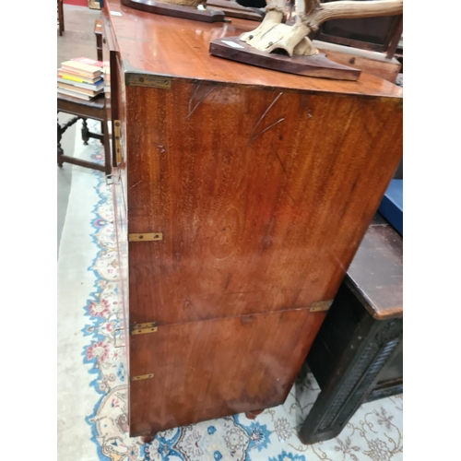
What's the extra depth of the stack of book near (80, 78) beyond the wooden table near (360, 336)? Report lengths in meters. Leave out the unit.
0.98
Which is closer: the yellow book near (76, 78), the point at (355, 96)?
point at (355, 96)
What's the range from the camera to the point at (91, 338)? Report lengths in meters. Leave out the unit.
1.79
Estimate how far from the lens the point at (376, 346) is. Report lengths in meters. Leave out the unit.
1.31
